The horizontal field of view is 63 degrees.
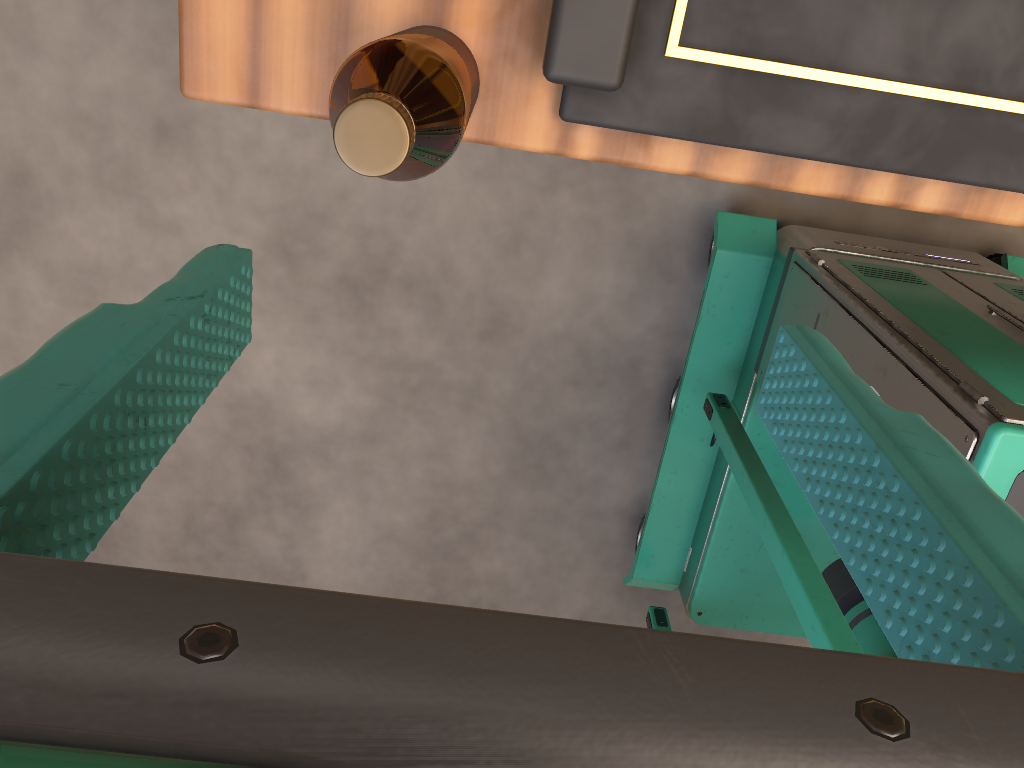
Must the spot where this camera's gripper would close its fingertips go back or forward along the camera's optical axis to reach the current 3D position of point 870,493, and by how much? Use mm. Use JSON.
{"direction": "back", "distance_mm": 58}

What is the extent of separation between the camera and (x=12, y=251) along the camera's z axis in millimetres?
1386

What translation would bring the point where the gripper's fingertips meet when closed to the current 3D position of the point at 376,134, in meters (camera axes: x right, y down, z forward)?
(-0.056, -0.088, 0.132)

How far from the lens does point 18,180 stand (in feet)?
4.38

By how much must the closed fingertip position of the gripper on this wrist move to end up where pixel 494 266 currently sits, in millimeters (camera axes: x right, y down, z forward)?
(-30, -182, 1182)

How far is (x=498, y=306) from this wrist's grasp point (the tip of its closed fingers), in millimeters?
1218

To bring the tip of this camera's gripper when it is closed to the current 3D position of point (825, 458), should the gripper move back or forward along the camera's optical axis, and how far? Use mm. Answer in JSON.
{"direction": "back", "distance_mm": 36}

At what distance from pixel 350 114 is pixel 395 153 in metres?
0.02

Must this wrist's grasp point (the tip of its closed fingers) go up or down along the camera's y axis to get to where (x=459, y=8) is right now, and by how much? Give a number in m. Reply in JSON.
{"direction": "up", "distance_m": 0.229}

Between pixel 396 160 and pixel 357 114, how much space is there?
0.92 inches

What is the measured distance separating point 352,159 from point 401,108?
0.096 ft

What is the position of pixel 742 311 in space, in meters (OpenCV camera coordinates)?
(0.349, -0.110, 1.267)

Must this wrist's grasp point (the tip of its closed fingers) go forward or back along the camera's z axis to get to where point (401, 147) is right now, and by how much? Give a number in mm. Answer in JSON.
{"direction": "forward", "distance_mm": 134}

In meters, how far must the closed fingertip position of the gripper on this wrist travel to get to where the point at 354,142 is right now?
0.17

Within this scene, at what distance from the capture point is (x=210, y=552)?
1643mm

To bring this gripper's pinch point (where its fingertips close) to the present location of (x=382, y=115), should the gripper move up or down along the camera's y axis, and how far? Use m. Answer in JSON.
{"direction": "up", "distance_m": 0.095}

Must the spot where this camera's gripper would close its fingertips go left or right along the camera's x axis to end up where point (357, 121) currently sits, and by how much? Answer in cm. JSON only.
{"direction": "left", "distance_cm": 6.3}

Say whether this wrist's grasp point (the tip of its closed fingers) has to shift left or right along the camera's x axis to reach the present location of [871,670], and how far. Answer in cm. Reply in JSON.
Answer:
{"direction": "right", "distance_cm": 3.3}

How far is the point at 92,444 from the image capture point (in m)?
0.12

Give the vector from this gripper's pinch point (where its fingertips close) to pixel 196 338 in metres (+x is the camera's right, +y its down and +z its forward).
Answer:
(-0.062, 0.004, -0.044)
